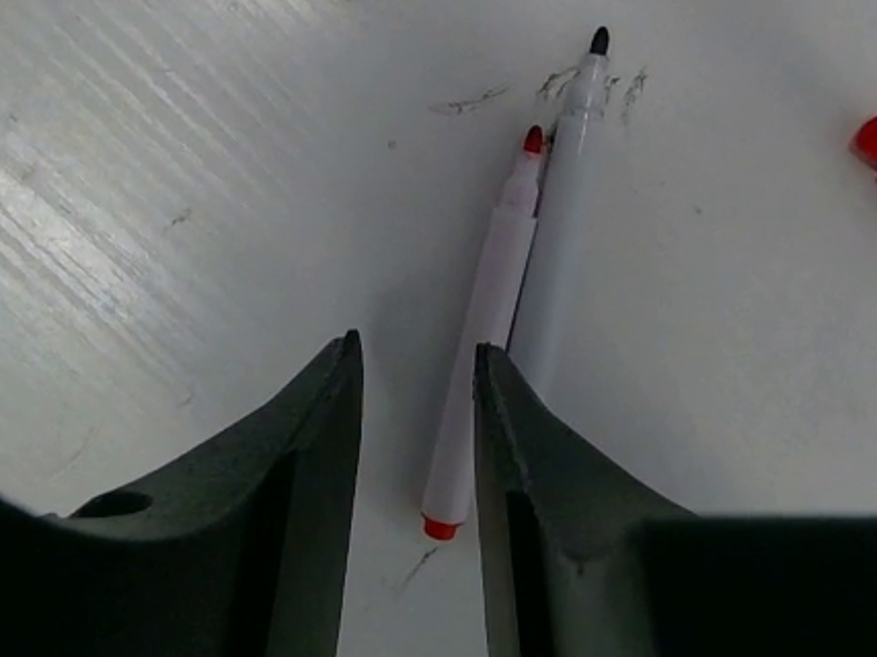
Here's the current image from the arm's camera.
Question: please estimate depth for the red cap seen at x=438, y=530
Give it in cm.
Answer: Approximately 16.7 centimeters

Question: How far should the hand move laterally to line up with the red cap seen at x=438, y=530? Give it in cm.
Answer: 0.4 centimeters to the right

